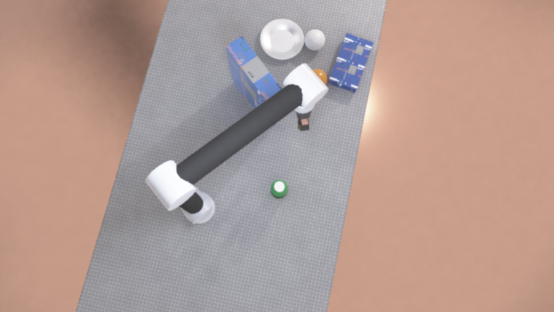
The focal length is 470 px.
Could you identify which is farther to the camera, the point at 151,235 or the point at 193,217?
the point at 151,235

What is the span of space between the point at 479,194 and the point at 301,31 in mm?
1340

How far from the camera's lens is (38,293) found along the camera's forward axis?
2.188 meters

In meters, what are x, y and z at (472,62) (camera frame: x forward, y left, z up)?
(2.453, -1.023, 0.490)

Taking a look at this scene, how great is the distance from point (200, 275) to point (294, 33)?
82.8 cm

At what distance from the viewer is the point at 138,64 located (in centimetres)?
242.0

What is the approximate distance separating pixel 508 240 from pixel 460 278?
30.5 cm

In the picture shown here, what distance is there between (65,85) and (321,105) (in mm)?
1517

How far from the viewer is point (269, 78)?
1240 mm

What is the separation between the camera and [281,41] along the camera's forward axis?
155.5 cm

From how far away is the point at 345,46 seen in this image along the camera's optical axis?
1.520 meters

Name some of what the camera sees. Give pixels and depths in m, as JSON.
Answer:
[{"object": "plate", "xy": [282, 38], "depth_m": 1.557}, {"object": "box", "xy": [350, 63], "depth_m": 1.509}, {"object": "bottle", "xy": [279, 189], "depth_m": 1.358}]

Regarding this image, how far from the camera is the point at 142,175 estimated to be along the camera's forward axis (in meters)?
1.462

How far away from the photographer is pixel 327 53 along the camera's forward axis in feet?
5.098

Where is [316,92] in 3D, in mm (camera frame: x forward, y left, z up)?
(1042, -88, 142)

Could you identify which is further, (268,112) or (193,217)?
(193,217)

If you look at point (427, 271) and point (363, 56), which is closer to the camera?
point (363, 56)

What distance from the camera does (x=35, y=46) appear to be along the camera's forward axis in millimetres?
2431
